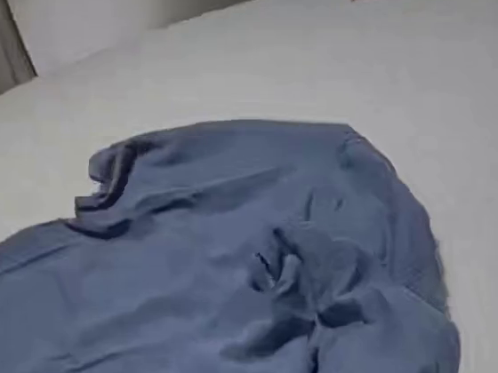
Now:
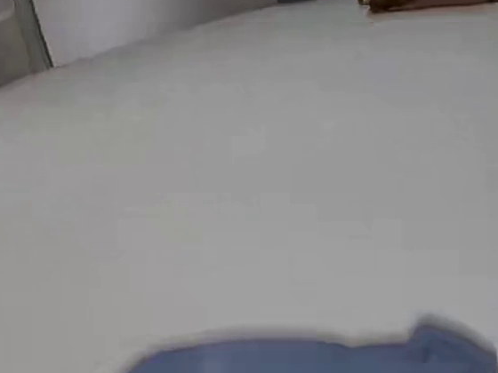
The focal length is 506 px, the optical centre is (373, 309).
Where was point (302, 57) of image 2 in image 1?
[283, 46]
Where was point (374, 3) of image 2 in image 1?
out of view
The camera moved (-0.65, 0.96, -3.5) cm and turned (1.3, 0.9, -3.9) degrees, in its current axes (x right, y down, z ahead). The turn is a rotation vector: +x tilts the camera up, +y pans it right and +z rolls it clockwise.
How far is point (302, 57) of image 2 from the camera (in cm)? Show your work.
Same point in image 1: (283, 46)
Lens distortion: too large to triangulate
Depth by eye ≈ 67.7 cm
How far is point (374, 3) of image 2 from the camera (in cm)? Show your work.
Same point in image 1: out of view, so can't triangulate
Depth by eye ≈ 84.6 cm
